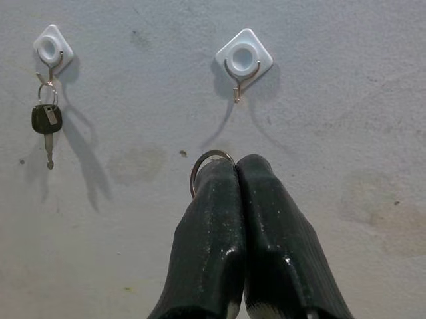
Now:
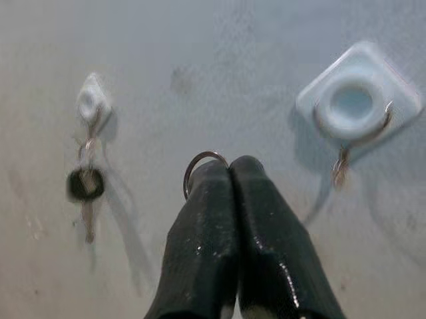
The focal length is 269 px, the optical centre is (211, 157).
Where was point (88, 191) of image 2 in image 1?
[51, 124]
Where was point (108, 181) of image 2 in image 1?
[66, 117]
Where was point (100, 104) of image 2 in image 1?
[64, 50]
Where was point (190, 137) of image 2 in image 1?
[145, 78]
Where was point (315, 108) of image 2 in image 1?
[225, 60]
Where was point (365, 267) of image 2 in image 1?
[249, 148]
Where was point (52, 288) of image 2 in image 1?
out of view
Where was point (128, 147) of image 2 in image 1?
[89, 87]
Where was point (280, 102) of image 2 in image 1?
[206, 56]
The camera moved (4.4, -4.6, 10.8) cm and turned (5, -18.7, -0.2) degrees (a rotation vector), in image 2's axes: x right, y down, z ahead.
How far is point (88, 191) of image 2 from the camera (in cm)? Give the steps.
Match in image 1: (51, 124)
Lens distortion: small
With the camera's turn undone = (51, 124) rotated by (-5, 18.7, 0.2) degrees = (154, 150)
Parallax in x = 154 − 88 = 66 px
Pixels from centre = 154 − 211 = -57 px
Depth = (focal length × move right − pixels from centre × move ahead) / parallax = (269 × 4.4 − (-57) × 10.8) / 66 = (1183.6 − (-615.6)) / 66 = 1799.2 / 66 = 27.3 cm
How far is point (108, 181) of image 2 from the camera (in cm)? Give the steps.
Match in image 1: (66, 117)
Lens distortion: small
With the camera's turn undone = (66, 117) rotated by (-5, 18.7, 0.2) degrees = (166, 144)
Parallax in x = 166 − 108 = 58 px
Pixels from centre = 166 − 211 = -45 px
Depth = (focal length × move right − pixels from centre × move ahead) / parallax = (269 × 4.4 − (-45) × 10.8) / 58 = (1183.6 − (-486)) / 58 = 1669.6 / 58 = 28.8 cm
